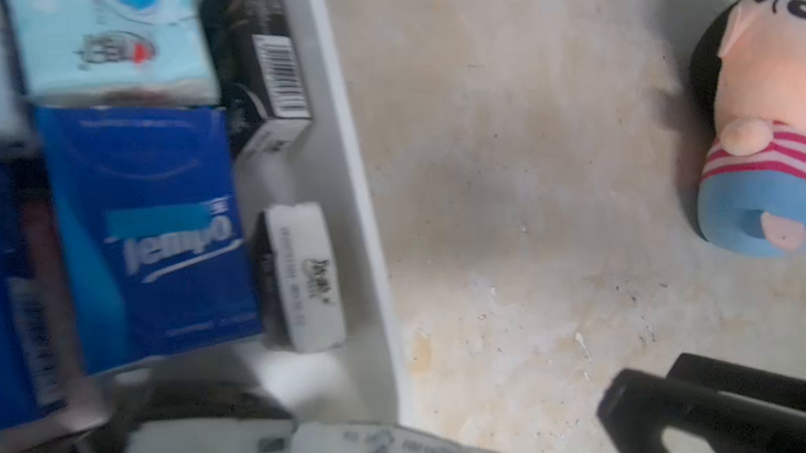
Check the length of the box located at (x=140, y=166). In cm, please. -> 7.2 cm
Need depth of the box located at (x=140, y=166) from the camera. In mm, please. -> 137 mm
